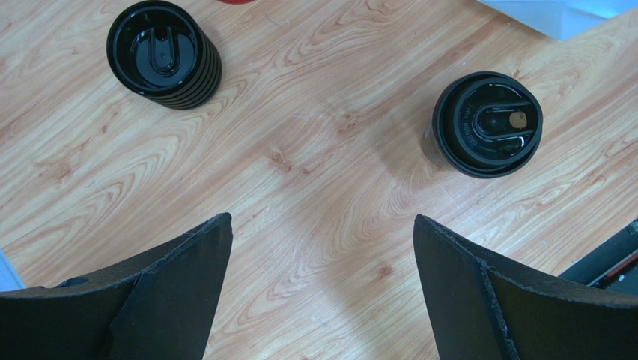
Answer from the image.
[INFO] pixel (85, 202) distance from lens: 14.6 inches.
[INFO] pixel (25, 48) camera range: 15.0 inches.
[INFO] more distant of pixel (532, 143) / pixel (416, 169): Pixel (416, 169).
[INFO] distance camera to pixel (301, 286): 14.2 inches.
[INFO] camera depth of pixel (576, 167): 14.1 inches.
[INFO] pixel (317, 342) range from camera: 14.1 inches.
